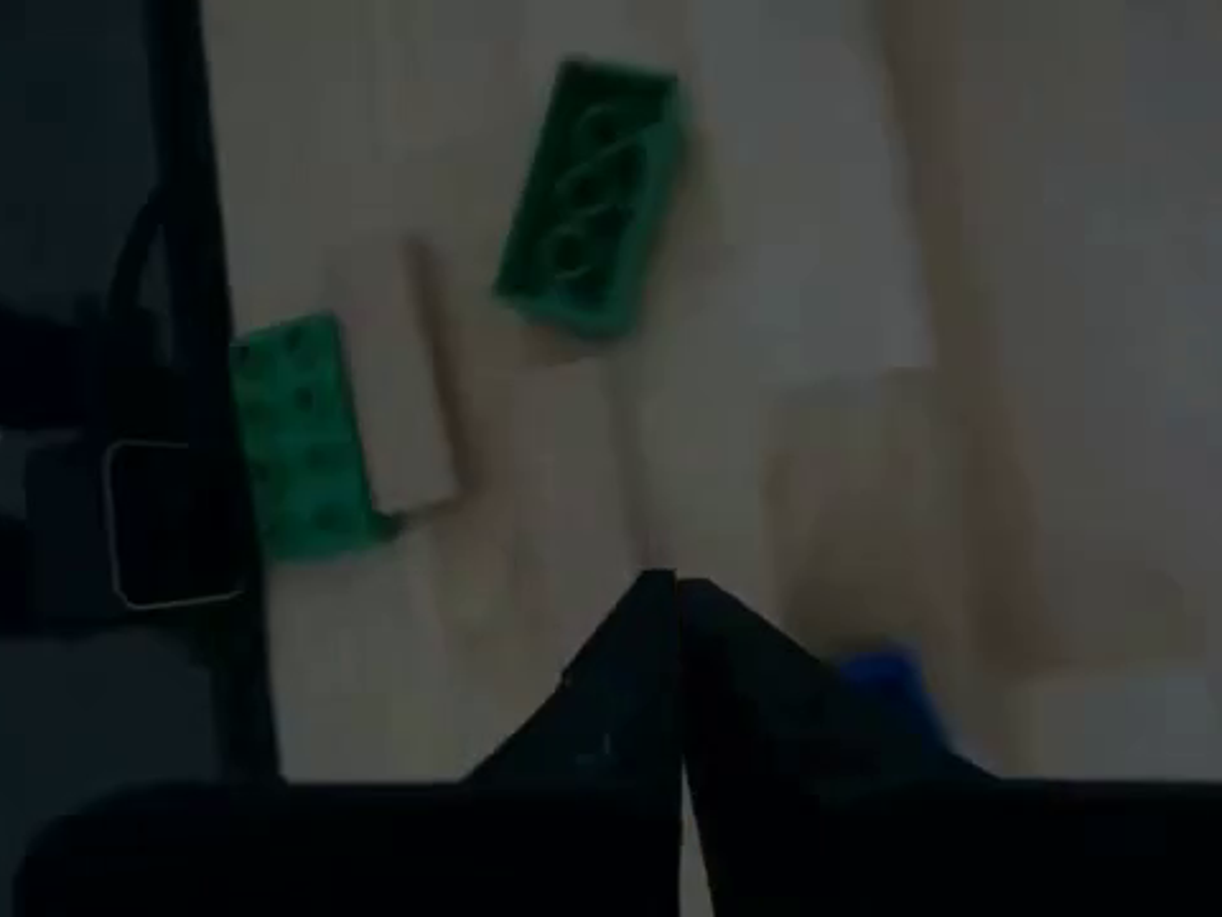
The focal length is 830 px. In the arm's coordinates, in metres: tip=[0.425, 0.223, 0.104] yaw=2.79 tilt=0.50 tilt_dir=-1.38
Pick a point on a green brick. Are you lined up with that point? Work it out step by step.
Green brick: at (591, 205)
Going straight down, the gripper lands at: (760, 558)
Offset right in the picture ≈ -0.039 m
Offset up in the picture ≈ 0.090 m
Picture right, in the arm's axes = (cos(yaw), sin(yaw)) = (cos(2.79), sin(2.79)) = (-0.939, 0.344)
Picture up, in the arm's axes = (-sin(yaw), cos(yaw)) = (-0.344, -0.939)
Move = offset right × picture right + offset up × picture up = -0.039 × (-0.939, 0.344) + 0.090 × (-0.344, -0.939) = (0.006, -0.098) m
New position = tip + move = (0.425, 0.223) + (0.006, -0.098) = (0.431, 0.125) m
Distance to move = √(0.006² + (-0.098)²) = 0.098 m
Lined up (within 0.02 m)? 0.098 ≥ 0.02, so no
